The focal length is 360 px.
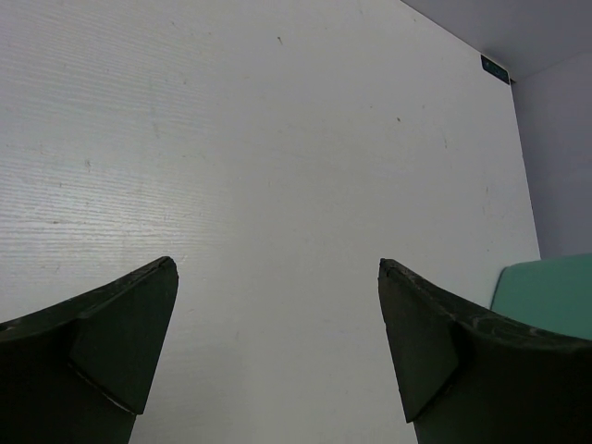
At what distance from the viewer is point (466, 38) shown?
2.195ft

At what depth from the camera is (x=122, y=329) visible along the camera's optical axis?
0.102m

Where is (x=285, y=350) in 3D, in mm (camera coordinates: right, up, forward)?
(-4, -121, 351)

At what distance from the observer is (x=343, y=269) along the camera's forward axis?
411mm

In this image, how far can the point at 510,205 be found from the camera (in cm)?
66.6

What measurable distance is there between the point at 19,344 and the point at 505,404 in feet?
0.283

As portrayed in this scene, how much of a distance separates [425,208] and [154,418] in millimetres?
421

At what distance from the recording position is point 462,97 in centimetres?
63.3

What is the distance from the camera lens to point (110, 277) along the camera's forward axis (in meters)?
0.278

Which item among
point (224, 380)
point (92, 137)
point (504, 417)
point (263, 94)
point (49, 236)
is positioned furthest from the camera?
point (263, 94)

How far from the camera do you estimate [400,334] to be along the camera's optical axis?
120 millimetres

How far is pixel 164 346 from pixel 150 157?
0.158 m

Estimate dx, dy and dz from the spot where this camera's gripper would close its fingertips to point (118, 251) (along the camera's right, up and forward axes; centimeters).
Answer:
(-12.9, -0.3, 13.5)

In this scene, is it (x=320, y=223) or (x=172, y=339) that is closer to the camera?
(x=172, y=339)

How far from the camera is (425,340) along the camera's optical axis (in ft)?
0.317

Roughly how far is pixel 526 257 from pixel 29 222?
751 millimetres

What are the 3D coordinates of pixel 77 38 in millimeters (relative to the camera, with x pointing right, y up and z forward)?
(-173, 153, 294)

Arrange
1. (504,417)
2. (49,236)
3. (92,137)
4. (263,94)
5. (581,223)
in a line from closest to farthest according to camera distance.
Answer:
1. (504,417)
2. (49,236)
3. (92,137)
4. (263,94)
5. (581,223)

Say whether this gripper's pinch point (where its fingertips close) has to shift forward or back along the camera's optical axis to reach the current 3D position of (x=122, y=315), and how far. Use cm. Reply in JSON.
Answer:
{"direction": "back", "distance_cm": 4.8}

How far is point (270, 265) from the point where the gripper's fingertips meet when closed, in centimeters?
21.1

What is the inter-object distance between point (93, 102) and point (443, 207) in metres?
0.469

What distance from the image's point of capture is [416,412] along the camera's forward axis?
10.4cm

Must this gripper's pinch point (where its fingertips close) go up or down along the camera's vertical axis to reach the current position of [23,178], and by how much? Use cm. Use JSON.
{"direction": "up", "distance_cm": 5.0}

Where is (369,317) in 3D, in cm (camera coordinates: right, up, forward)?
(9.3, -10.7, 42.0)

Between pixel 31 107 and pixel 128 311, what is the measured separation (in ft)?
0.806

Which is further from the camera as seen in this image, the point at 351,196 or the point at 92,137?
the point at 351,196

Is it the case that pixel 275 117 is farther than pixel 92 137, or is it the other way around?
pixel 275 117
